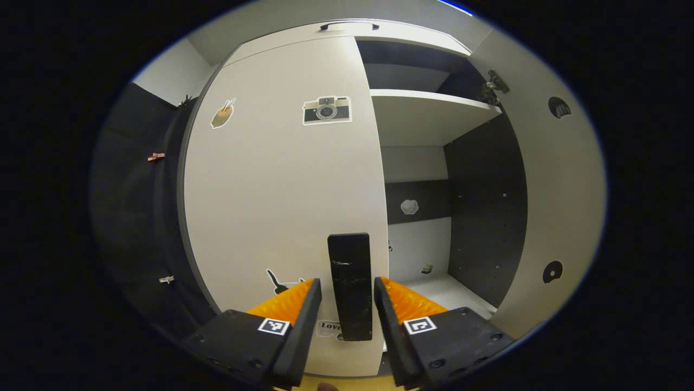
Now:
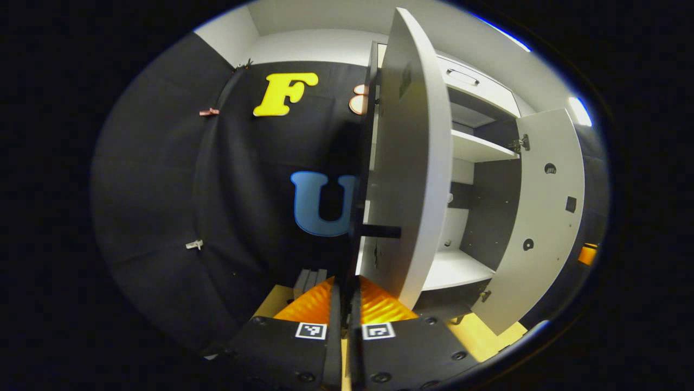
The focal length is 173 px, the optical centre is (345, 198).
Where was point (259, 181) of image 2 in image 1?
hidden
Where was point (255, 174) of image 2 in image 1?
hidden
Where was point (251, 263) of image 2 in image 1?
hidden
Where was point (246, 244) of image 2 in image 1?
hidden
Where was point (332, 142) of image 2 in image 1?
hidden
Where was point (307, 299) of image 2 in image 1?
on the gripper
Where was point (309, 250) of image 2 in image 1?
hidden
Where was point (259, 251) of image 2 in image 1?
hidden
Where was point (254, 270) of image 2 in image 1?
hidden
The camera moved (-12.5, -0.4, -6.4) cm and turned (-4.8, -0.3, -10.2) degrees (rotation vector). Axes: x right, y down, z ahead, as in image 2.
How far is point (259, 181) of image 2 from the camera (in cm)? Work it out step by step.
Match in image 1: hidden, so can't triangulate
Estimated depth: about 47.7 cm
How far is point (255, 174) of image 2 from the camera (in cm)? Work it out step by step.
Match in image 1: hidden, so can't triangulate
Estimated depth: about 47.6 cm
